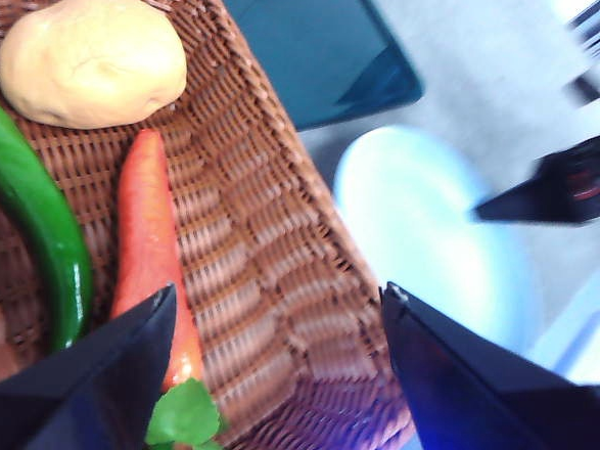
If I wanted my jaws lined up with the dark flat tray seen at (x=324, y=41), how far would I slide sideways? I need it in cm. Format: JSON Count right as positive.
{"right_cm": 4.1}

Gripper pointing at the carrot with under 2.9cm of offset from its axis? Format: JSON
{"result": false}

what's the in-plane offset to the yellow-brown potato from the tool tip's line
I need it in cm. Format: JSON Count right and up as positive.
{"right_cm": -8.8, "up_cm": 6.0}

Does the extended centerline of the gripper come within 1.7cm of the wicker basket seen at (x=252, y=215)? Format: JSON
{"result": false}

how much do i slide the jaws over and up or down so they're lined up on the green pepper
I need it in cm. Format: JSON Positive means right and up.
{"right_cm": -11.7, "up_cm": 0.7}

